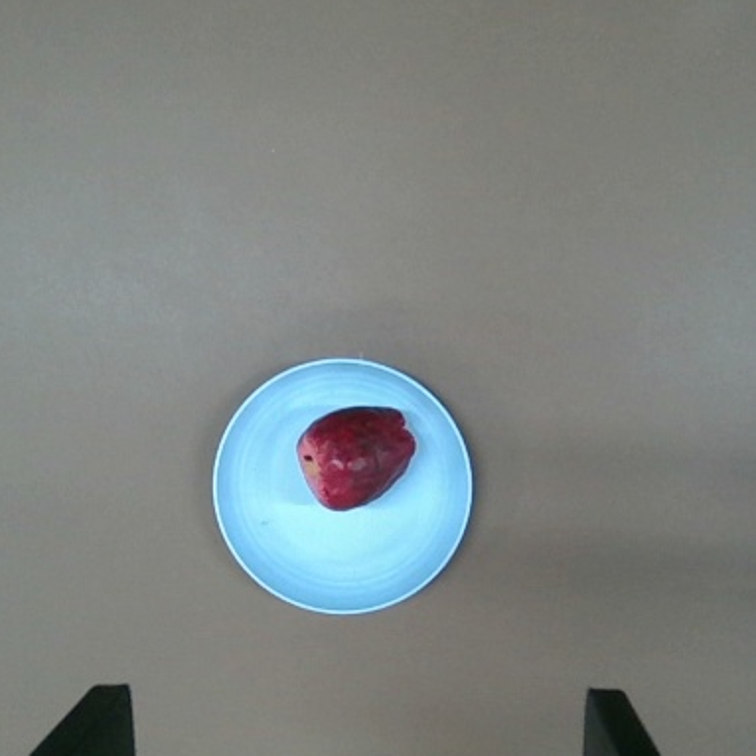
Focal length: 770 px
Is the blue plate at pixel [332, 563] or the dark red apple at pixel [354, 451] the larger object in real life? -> The blue plate
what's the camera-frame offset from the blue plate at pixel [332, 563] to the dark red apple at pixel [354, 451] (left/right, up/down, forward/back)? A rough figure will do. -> 2 cm to the right; 9 cm up; 9 cm back
